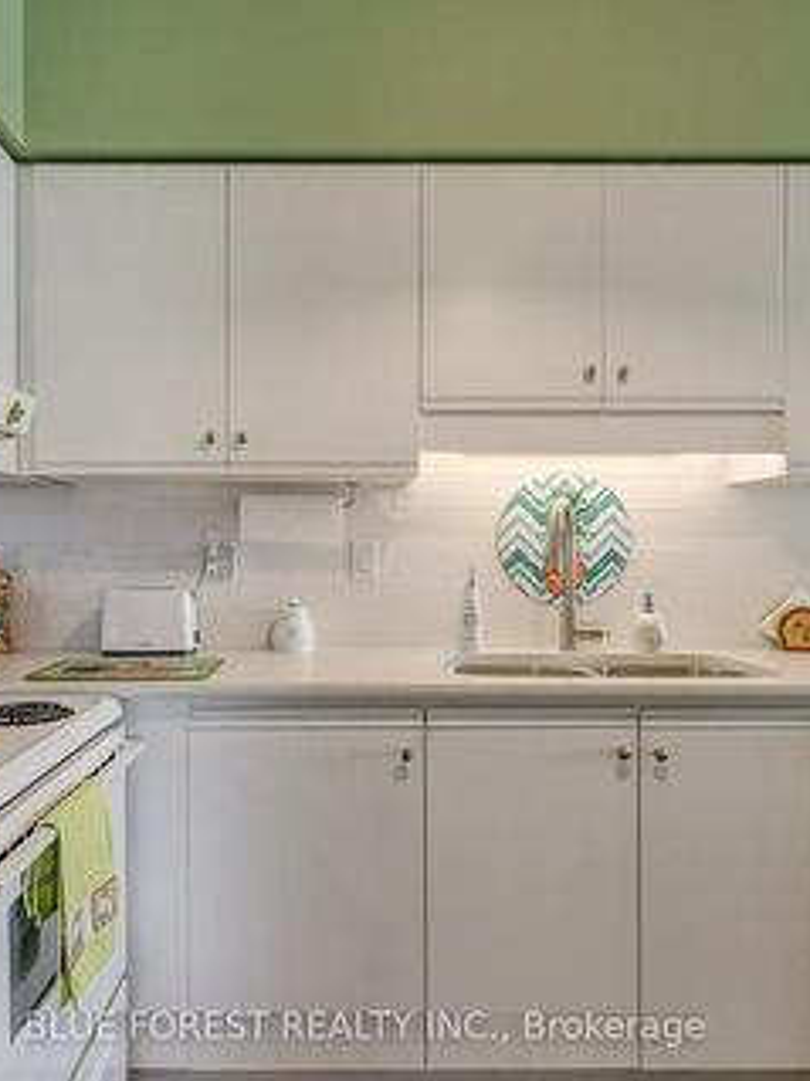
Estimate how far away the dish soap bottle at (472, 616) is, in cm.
247.1
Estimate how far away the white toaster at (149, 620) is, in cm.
232.4
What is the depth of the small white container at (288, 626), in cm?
243.6
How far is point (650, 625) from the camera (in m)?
2.463
